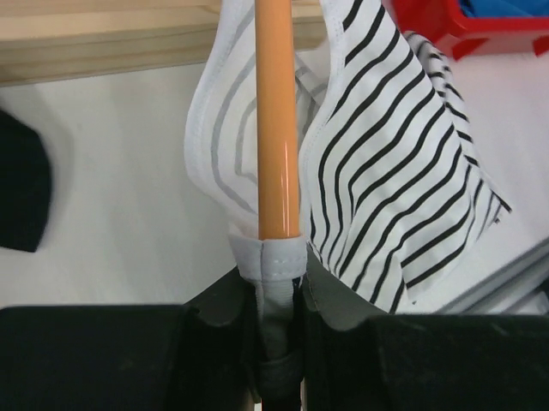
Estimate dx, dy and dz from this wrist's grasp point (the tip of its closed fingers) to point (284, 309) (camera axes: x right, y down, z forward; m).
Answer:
(0.001, 0.008, -0.061)

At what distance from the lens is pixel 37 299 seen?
0.23m

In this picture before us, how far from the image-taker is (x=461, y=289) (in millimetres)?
347

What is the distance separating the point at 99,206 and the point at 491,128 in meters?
0.43

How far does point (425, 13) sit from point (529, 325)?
392 mm

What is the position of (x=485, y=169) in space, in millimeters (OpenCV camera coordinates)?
(241, -43, 386)

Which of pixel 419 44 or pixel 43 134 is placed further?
pixel 419 44

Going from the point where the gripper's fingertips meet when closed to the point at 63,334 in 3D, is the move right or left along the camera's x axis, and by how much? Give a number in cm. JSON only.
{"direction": "left", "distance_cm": 2.2}

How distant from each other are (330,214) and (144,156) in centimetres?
16.1

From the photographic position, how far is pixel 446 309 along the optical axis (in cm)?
33.7

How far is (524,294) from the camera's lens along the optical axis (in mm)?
374

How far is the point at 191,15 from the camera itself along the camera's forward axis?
0.25 metres

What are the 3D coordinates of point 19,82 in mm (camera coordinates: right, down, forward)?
(-197, -94, 251)

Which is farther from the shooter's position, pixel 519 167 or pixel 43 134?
pixel 519 167

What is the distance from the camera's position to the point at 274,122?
0.09 meters

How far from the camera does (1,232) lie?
220mm

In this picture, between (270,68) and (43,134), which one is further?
(43,134)

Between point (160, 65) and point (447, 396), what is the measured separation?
0.31 metres

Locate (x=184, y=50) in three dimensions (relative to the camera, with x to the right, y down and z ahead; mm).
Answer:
(-78, -129, 274)

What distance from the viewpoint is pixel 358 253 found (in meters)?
0.30

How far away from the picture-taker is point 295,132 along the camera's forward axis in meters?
0.09

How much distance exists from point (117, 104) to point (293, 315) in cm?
25.4

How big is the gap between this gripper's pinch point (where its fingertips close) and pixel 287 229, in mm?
63

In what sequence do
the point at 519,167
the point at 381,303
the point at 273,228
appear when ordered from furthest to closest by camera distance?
the point at 519,167
the point at 381,303
the point at 273,228

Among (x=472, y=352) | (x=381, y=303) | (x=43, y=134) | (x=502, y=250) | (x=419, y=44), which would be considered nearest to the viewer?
(x=472, y=352)

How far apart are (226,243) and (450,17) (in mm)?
290

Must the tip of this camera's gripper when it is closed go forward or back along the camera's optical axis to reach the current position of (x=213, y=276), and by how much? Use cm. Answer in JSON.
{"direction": "forward", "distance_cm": 12.4}
